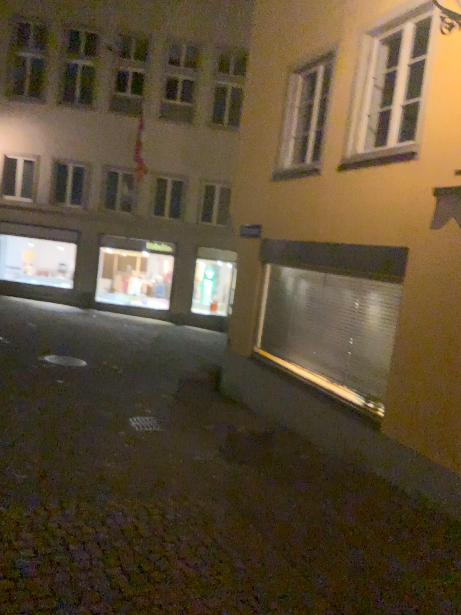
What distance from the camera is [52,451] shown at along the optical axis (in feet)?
15.8

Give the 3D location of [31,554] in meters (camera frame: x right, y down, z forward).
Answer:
(-1.19, 1.53, 3.10)

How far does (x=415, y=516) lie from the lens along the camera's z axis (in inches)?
167

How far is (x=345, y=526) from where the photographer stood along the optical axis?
3986mm

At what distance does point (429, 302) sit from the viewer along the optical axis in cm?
461

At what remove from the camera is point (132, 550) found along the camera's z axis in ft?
10.8

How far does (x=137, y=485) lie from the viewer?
14.2 feet

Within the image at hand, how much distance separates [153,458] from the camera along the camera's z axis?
4980mm

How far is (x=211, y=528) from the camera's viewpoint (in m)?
3.74

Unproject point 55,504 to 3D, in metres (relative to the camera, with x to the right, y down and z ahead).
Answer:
(-1.29, 1.50, 3.81)

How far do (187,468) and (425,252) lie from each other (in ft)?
9.82

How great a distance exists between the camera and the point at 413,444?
190 inches

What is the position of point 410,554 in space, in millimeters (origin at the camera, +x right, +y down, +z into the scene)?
(1273, 1787, 3625)

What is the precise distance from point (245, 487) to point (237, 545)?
1022 millimetres
